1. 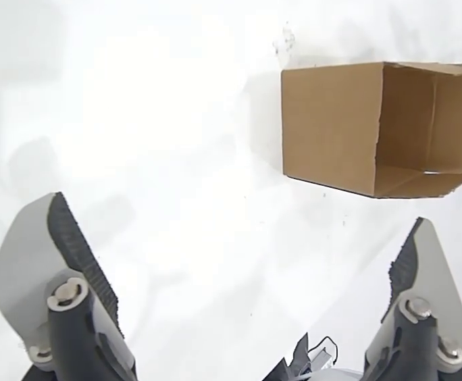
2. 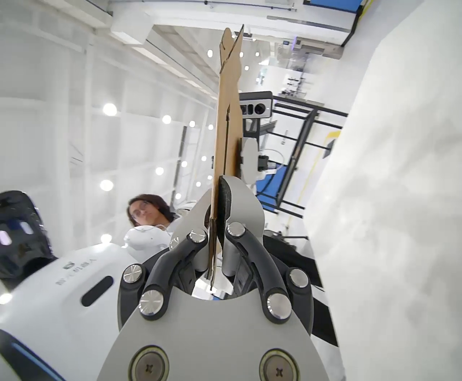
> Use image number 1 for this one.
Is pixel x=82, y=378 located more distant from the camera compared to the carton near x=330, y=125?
No.
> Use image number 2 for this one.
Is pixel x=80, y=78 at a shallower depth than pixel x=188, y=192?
Yes.
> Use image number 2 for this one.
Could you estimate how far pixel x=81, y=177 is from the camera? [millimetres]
Measured from the camera, pixel x=81, y=177 is 2836 millimetres away.
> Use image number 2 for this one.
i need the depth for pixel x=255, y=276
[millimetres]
Looking through the camera, pixel x=255, y=276 is about 68 millimetres away.
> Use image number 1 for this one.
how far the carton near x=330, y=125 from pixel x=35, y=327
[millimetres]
The distance from the carton near x=330, y=125 to pixel x=35, y=327 is 196 millimetres.
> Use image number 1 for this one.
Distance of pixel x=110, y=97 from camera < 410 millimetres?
Yes.
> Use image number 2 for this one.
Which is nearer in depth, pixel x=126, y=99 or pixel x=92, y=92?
Checking pixel x=126, y=99 against pixel x=92, y=92, the one with less depth is pixel x=92, y=92.
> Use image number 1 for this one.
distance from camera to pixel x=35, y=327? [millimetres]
The distance from the camera to pixel x=35, y=327 is 76 millimetres.
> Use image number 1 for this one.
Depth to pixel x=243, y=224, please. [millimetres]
Pixel x=243, y=224 has a depth from the camera of 250 millimetres.
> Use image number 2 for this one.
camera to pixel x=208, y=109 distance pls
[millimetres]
The distance between the lens and pixel x=208, y=109 is 5206 millimetres.
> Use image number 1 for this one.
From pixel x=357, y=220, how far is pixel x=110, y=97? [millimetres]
The segment joining pixel x=357, y=220 and pixel x=110, y=97 has a length of 287 millimetres.
